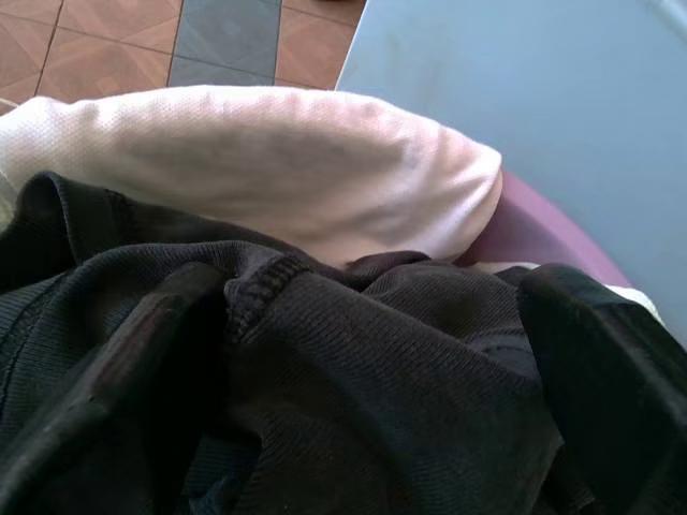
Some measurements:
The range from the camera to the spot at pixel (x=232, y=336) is 8 cm.
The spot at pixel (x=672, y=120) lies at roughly 15 cm from the camera.
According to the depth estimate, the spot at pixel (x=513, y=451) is 8 cm from the camera.
